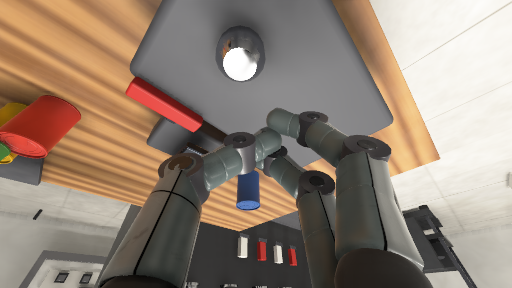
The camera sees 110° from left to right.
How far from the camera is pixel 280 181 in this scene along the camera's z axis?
104mm

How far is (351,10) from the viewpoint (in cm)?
22.9

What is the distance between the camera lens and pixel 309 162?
0.996ft

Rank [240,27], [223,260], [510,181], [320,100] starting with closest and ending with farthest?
[240,27] < [320,100] < [223,260] < [510,181]

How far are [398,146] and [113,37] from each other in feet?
1.920

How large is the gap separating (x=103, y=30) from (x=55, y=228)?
405.3cm

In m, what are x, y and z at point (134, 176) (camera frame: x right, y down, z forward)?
(-0.342, 0.091, 0.511)

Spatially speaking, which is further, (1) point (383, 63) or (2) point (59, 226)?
(2) point (59, 226)

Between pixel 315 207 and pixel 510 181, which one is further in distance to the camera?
pixel 510 181

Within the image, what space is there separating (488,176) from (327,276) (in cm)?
326.9

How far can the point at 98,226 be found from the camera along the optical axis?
9.969ft

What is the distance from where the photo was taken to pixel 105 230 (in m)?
3.137

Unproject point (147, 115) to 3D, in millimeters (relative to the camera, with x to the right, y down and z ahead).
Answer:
(-209, -55, 349)

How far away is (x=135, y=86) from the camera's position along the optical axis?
6.97 inches

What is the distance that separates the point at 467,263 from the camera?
3.488 m

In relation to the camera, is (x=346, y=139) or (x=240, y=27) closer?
(x=346, y=139)

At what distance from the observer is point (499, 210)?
2.828m

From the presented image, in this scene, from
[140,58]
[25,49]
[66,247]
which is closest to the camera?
[140,58]

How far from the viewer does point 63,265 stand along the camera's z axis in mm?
2369

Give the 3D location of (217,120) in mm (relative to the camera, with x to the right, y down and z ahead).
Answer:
(-49, -30, 231)

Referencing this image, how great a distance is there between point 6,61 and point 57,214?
11.860 feet

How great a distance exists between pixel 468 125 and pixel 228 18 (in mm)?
2128

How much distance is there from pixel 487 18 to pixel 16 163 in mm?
1884
